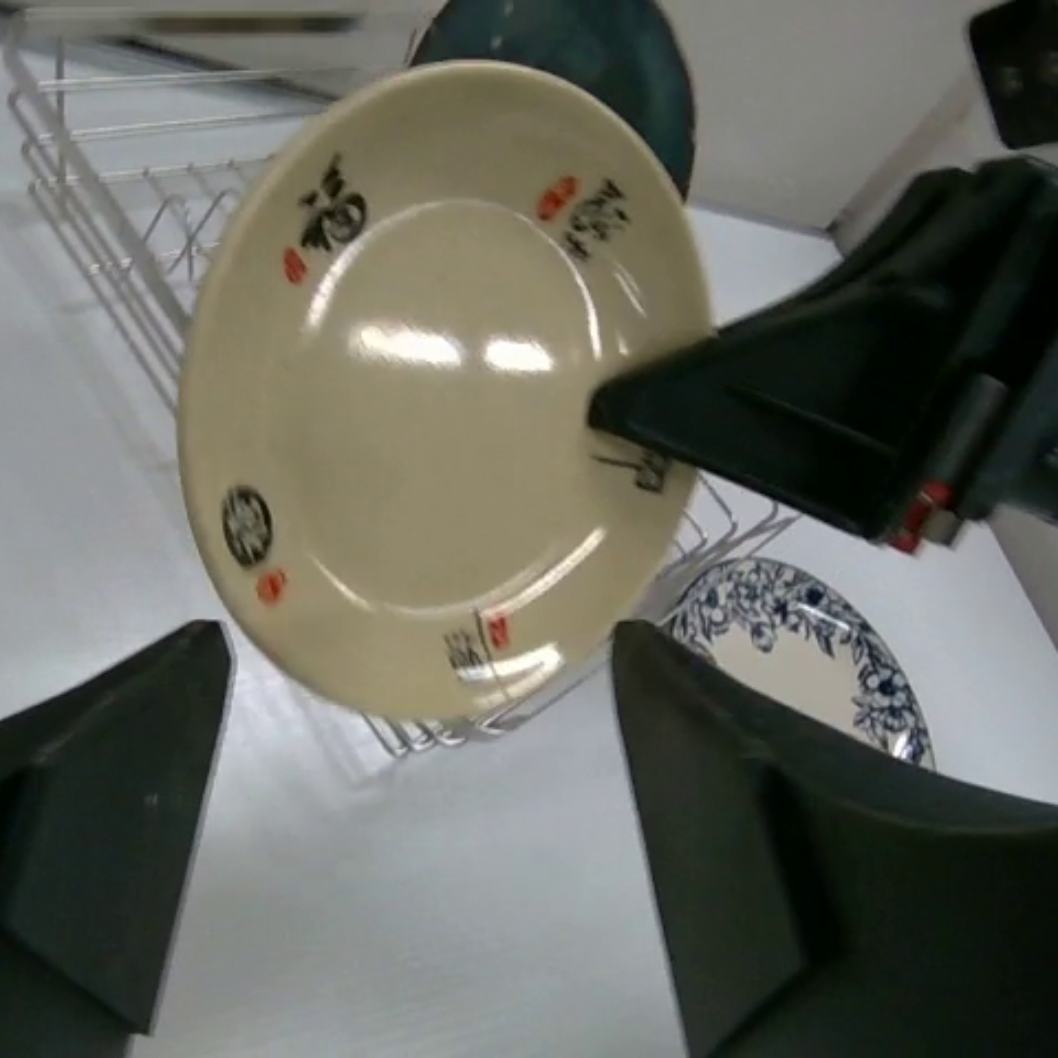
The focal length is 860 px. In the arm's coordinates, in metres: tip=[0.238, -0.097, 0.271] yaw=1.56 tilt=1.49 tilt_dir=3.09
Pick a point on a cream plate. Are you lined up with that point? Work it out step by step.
Cream plate: pixel (466, 247)
Going straight down, the gripper lands at: (164, 909)
Gap right in the picture: about 0.011 m
Gap up in the picture: about 0.108 m
Picture right, in the arm's axes = (cos(yaw), sin(yaw)) = (cos(1.56), sin(1.56)) = (0.011, 1.000)
Picture up, in the arm's axes = (-sin(yaw), cos(yaw)) = (-1.000, 0.011)
Move = gap right * picture right + gap up * picture up = 0.011 * (0.011, 1.000) + 0.108 * (-1.000, 0.011) = (-0.108, 0.012) m
New position = tip + move = (0.238, -0.097) + (-0.108, 0.012) = (0.130, -0.085) m
Distance to move = sqrt((-0.108)^2 + 0.012^2) = 0.109 m
Lined up (within 0.02 m)? 0.109 >= 0.02, so no
